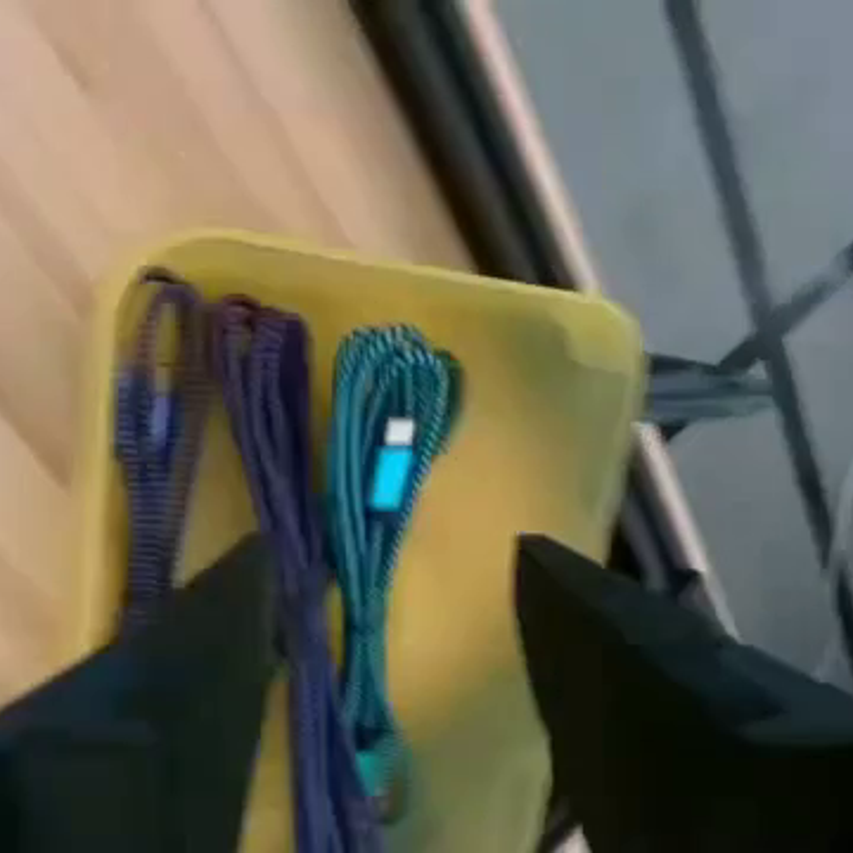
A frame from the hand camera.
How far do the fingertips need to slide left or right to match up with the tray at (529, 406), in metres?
0.045 m right

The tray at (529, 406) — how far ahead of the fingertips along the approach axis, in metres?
around 0.107 m

